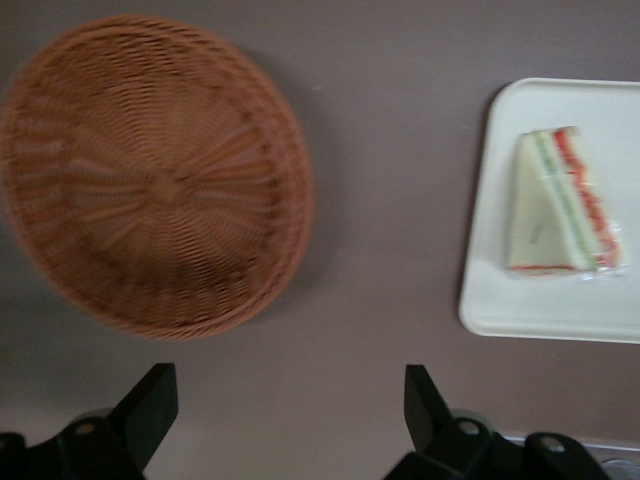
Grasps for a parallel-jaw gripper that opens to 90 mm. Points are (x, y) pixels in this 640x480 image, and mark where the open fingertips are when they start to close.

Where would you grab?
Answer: [[538, 204], [603, 189]]

